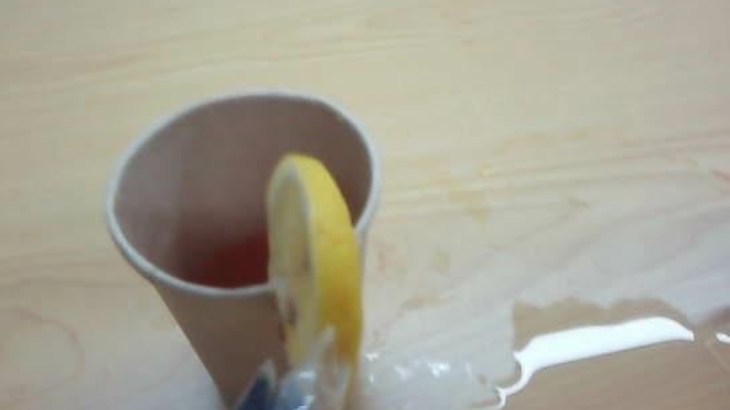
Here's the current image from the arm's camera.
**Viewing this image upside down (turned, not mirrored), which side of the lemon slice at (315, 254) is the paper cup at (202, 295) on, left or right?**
Right.

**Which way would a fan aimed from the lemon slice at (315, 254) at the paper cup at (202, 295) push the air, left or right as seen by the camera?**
Left.

